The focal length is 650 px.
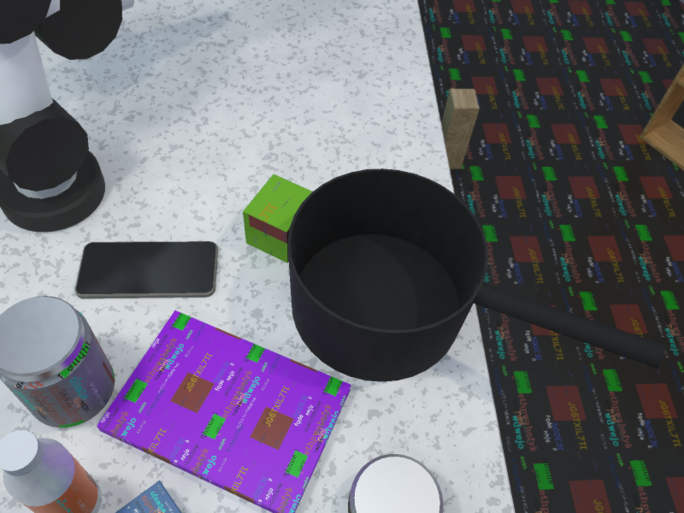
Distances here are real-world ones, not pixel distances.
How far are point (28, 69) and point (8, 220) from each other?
0.22 meters

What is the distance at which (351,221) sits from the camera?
0.76m

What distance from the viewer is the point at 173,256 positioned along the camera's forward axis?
749mm

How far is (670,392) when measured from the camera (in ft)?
5.68

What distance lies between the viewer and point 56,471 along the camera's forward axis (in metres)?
0.50

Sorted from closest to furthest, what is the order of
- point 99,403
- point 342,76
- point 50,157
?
point 99,403 → point 50,157 → point 342,76

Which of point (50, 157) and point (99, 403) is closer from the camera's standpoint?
point (99, 403)

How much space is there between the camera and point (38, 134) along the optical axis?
666 mm

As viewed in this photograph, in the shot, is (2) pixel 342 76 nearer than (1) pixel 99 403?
No

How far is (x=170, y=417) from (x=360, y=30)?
2.206 feet

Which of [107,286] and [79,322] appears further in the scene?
[107,286]

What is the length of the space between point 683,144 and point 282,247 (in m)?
2.01

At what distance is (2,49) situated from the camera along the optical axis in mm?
598

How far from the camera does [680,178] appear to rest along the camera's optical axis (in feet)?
7.16

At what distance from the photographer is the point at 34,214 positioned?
0.74 m

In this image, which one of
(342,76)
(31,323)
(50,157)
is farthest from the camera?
(342,76)

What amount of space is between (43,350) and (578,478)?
4.609 ft

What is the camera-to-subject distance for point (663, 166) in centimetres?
221.0

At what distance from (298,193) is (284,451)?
28.6 centimetres

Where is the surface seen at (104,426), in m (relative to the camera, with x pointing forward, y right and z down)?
(0.626, -0.229, 0.164)

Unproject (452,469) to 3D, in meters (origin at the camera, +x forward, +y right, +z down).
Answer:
(0.636, 0.109, 0.209)

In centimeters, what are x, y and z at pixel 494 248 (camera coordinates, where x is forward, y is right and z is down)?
(197.0, 46.4, -2.5)

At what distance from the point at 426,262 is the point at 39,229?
455mm
